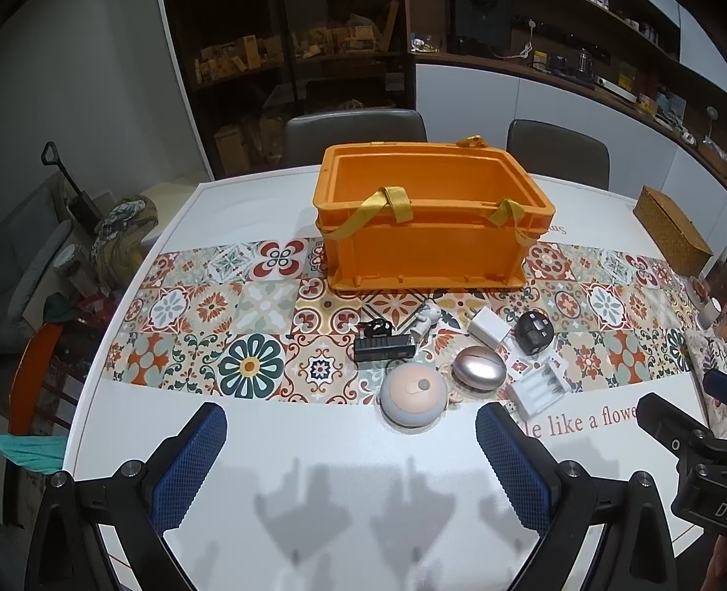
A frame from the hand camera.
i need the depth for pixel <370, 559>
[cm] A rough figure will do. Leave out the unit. 21
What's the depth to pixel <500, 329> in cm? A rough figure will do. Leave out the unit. 35
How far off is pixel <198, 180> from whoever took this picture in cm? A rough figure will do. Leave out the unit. 133
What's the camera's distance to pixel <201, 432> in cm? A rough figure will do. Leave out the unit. 8
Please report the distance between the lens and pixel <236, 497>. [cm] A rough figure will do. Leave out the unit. 25
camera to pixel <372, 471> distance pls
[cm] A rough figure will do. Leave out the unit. 27
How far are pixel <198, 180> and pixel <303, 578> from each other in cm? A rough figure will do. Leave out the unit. 165
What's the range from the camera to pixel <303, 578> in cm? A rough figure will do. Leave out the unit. 20
